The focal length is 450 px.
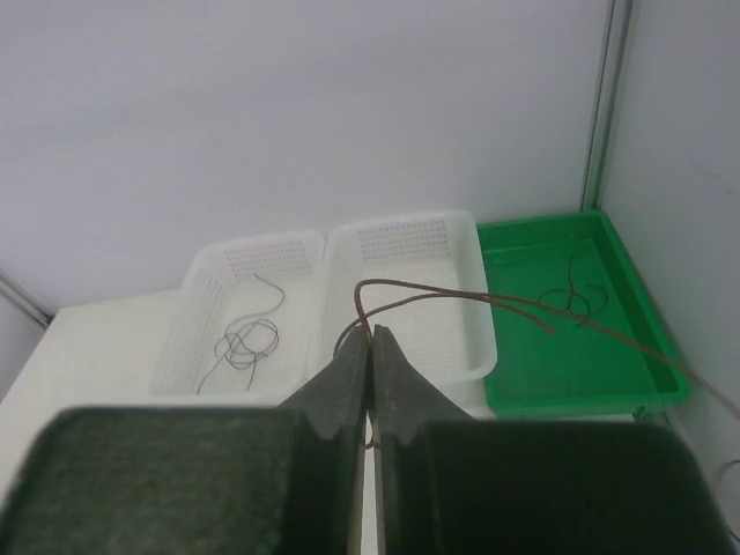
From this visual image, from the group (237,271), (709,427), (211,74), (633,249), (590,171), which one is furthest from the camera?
(237,271)

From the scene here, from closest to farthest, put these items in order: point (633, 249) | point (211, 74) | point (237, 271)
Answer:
point (211, 74), point (633, 249), point (237, 271)

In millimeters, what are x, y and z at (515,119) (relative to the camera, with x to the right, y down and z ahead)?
(227, -254, 728)

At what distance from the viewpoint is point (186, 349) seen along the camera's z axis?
2.586 feet

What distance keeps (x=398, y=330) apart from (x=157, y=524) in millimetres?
768

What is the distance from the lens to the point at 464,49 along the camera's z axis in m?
0.647

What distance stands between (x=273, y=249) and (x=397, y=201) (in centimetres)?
26.1

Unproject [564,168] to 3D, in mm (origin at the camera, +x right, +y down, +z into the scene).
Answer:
(336, -192, 796)

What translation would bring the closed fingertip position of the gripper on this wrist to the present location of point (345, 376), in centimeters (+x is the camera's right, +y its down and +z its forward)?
(-0.5, 0.4, -5.1)

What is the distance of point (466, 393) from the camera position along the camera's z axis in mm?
695

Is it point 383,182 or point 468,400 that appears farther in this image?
point 383,182

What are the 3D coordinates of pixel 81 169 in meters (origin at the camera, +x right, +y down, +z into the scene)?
(-0.509, -0.187, 0.781)

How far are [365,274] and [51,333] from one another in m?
0.719

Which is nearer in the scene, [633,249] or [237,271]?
[633,249]

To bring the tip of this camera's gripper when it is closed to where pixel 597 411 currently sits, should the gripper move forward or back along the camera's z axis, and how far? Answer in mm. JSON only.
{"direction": "forward", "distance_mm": 458}

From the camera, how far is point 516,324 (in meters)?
0.770

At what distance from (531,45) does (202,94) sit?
491mm

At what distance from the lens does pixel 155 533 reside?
0.029 metres

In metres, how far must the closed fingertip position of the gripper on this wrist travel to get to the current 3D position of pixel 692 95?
0.564

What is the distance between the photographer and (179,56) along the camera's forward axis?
64.9cm

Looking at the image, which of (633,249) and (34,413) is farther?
(34,413)

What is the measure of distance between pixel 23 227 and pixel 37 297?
0.226m

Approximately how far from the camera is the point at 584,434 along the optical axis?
3.3 centimetres

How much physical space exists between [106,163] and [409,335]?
600 millimetres

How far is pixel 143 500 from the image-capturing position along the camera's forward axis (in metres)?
0.031

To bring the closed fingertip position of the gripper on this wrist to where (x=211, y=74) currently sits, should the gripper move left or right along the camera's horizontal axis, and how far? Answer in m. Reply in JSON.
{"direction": "left", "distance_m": 0.240}

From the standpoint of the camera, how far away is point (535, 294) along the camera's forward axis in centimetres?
80.8
